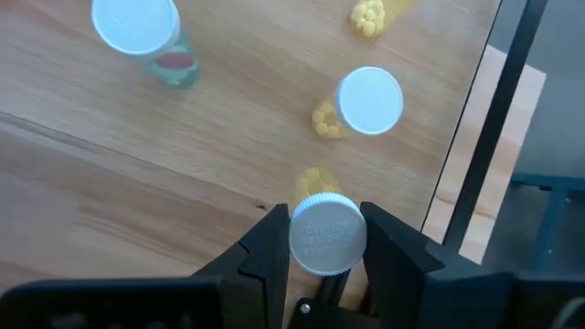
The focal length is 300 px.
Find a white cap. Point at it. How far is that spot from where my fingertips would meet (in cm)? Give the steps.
Where the fingertips would meet: pixel (327, 215), depth: about 10.9 cm
White cap: pixel (327, 223), depth: about 9.4 cm
Ahead = object depth - fingertip depth = 9.4 - 10.9 = -1.5 cm
Right of the fingertips: about -0.1 cm
Down from the fingertips: about 0.0 cm
Total distance = sqrt(ahead^2 + right^2 + down^2) = sqrt((-1.5)^2 + (-0.1)^2 + 0.0^2) = 1.5 cm
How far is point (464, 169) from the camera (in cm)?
35.4
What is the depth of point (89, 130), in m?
0.153
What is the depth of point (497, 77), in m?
0.361
